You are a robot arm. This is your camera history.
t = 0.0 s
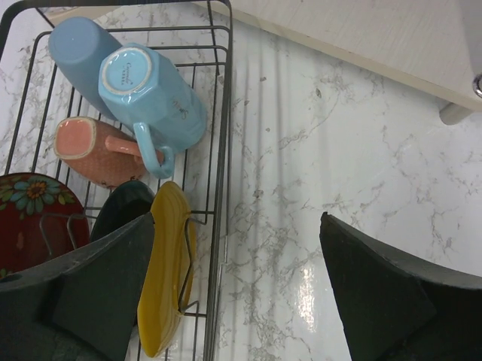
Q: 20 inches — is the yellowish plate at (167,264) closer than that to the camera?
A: Yes.
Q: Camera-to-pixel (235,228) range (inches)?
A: 13.6 inches.
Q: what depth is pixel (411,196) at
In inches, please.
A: 13.1 inches.
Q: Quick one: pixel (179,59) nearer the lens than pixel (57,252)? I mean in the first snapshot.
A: No.
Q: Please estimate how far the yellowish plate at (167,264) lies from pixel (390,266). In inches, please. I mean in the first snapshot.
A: 6.8 inches.
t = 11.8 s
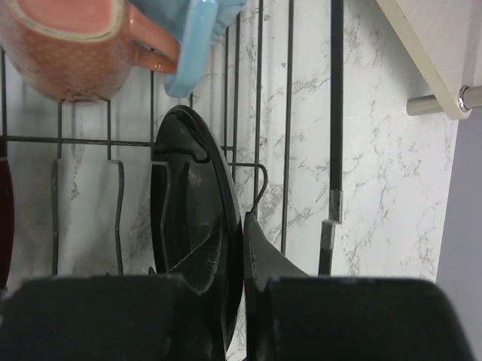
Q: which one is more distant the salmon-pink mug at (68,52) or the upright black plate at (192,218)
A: The upright black plate.
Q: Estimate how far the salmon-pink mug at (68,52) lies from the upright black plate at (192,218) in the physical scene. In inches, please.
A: 4.3 inches.
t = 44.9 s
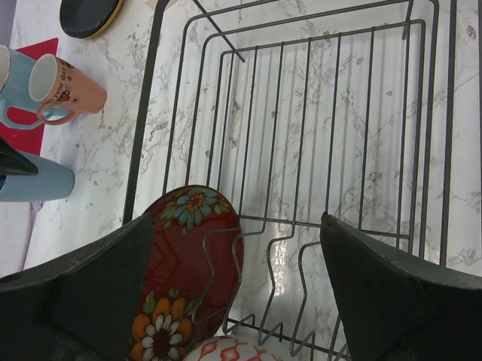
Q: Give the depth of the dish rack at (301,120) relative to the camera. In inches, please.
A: 12.6 inches.
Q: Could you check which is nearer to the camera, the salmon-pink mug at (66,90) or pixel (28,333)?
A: Pixel (28,333).
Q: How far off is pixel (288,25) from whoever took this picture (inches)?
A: 13.5 inches.
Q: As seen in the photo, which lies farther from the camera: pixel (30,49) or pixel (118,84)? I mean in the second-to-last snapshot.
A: Pixel (118,84).
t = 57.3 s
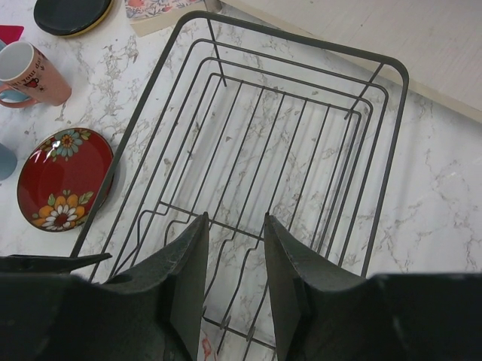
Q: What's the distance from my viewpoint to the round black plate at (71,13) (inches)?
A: 20.8 inches.
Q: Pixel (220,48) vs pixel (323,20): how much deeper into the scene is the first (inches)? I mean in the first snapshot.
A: 2.3 inches.
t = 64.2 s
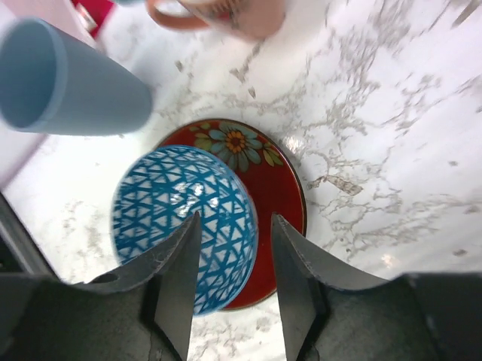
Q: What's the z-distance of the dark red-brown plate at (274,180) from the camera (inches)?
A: 9.0 inches.
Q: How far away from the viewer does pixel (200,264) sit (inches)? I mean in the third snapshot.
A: 10.7 inches.
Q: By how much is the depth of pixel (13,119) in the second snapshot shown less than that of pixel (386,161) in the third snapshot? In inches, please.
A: 3.0 inches.
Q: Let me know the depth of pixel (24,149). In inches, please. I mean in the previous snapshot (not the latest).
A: 18.9 inches.
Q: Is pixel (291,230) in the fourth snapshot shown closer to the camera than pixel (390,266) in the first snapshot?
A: No.
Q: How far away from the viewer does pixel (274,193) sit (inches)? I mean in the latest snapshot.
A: 9.1 inches.
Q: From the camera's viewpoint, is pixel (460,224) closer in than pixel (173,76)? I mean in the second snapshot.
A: No.
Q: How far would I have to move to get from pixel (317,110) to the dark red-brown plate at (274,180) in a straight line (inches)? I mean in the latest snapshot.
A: 2.5 inches.
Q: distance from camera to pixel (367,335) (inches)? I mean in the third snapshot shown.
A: 3.7 inches.
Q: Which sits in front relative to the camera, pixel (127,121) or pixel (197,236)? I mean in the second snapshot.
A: Pixel (197,236).
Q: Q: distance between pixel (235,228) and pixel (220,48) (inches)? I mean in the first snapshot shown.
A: 9.1 inches.
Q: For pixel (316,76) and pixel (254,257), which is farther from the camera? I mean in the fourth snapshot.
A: Pixel (316,76).
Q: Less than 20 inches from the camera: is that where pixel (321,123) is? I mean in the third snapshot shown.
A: Yes.
